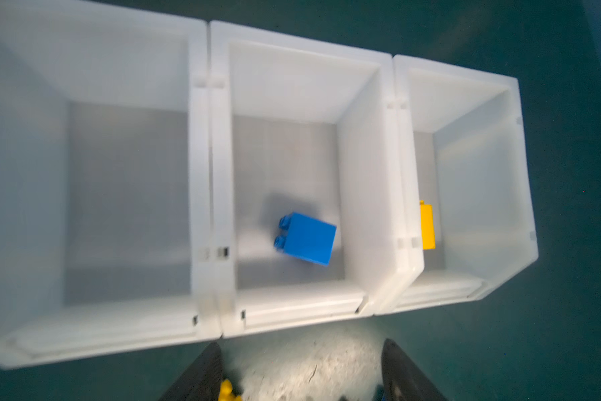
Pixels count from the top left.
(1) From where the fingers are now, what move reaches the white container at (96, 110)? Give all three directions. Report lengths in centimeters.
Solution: left 15.9; up 7.3; forward 12.4
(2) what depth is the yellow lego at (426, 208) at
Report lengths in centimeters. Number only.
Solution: 20.5
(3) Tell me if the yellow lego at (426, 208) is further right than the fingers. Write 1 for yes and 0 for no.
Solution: 1
